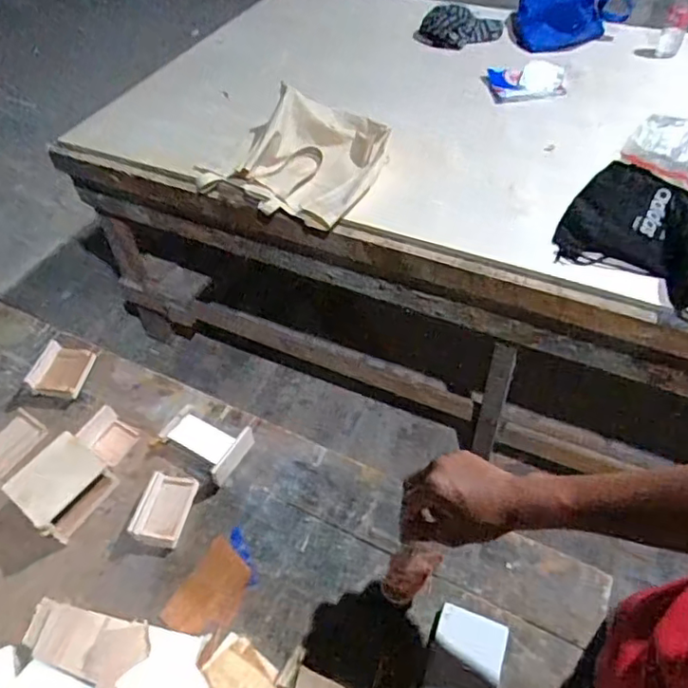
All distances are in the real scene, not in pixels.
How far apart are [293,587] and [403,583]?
0.464ft

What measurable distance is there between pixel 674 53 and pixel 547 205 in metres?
0.826

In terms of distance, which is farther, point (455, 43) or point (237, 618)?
point (455, 43)

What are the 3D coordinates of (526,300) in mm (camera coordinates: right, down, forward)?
(336, -82, 1087)

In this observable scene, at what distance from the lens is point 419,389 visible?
5.166ft

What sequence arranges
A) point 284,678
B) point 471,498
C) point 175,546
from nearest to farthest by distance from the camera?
point 471,498 < point 284,678 < point 175,546

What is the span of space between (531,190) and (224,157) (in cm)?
75.6

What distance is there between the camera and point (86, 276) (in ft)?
7.164

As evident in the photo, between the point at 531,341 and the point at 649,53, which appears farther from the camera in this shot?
the point at 649,53

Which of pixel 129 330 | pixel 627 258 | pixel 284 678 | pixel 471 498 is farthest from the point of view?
pixel 129 330

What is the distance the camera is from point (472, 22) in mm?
1888

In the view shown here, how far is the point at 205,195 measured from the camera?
130.3cm

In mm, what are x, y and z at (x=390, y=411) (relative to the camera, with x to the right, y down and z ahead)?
(137, 196, 1770)

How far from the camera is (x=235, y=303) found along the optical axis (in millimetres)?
2007

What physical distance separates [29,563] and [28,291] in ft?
5.232

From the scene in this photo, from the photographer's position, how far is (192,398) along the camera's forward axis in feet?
2.962

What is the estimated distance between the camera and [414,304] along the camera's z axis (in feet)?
4.244

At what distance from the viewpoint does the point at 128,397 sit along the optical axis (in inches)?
36.73

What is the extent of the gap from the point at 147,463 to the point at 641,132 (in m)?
1.118

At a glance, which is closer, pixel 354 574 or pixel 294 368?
pixel 354 574

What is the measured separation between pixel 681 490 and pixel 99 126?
149.1 centimetres

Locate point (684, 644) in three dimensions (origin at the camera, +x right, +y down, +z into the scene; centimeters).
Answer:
(22.4, 19.7, 40.6)

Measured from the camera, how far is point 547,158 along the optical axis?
1359 mm
